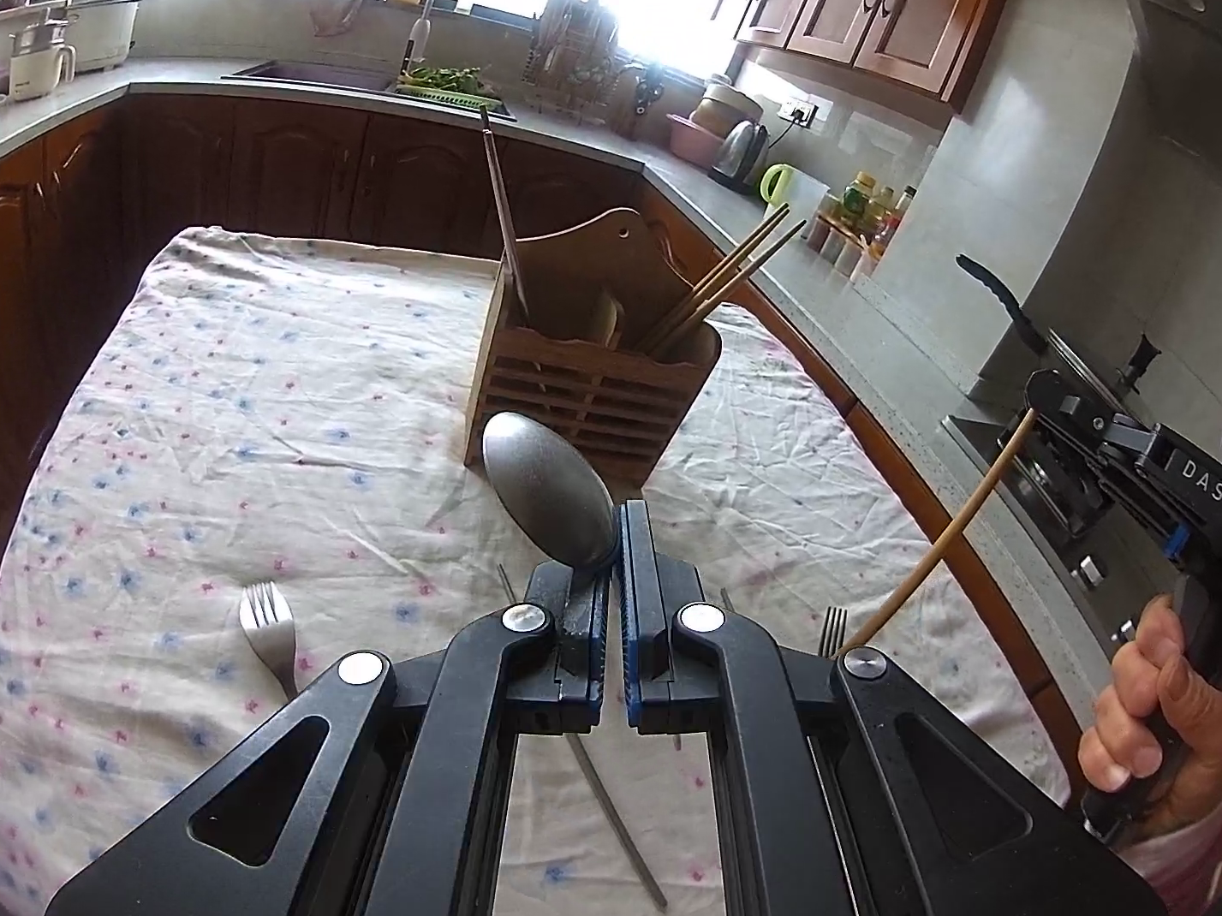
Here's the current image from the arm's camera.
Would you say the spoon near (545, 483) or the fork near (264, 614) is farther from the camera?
The fork
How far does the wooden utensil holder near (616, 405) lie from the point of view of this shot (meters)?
Approximately 0.36 m
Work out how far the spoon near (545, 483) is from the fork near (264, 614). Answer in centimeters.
Approximately 22 cm
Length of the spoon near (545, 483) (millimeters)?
Approximately 37 mm
